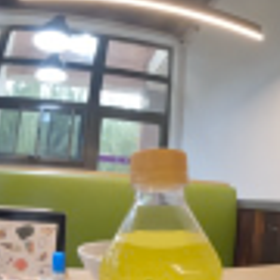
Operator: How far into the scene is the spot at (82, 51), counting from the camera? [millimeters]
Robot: about 3299 millimeters
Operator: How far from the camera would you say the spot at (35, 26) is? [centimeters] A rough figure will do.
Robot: about 312 centimeters
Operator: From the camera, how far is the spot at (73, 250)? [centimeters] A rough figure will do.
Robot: about 114 centimeters
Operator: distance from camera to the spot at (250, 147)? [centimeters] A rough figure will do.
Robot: about 177 centimeters
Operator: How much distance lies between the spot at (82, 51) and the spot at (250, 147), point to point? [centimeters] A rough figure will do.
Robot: about 244 centimeters
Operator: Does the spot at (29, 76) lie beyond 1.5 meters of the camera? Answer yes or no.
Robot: yes
